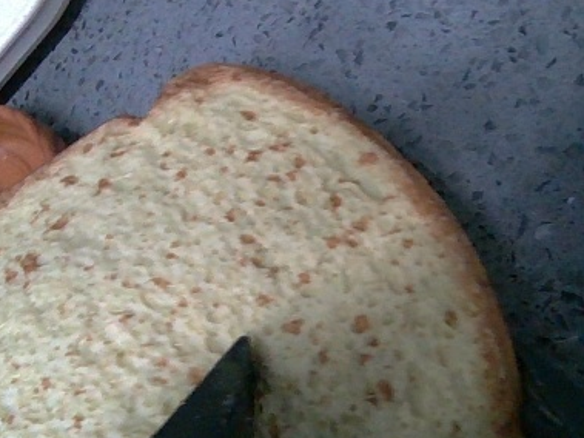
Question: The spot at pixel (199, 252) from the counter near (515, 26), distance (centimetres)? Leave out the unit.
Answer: 7.1

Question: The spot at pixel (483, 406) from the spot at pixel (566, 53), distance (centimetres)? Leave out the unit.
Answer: 6.3

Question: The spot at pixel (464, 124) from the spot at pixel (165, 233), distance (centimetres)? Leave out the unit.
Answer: 5.8

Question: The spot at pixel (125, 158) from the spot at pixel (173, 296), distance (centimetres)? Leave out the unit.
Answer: 2.8

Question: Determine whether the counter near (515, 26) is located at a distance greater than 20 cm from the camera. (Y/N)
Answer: N.

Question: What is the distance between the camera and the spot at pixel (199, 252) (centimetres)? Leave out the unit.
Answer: 10.6

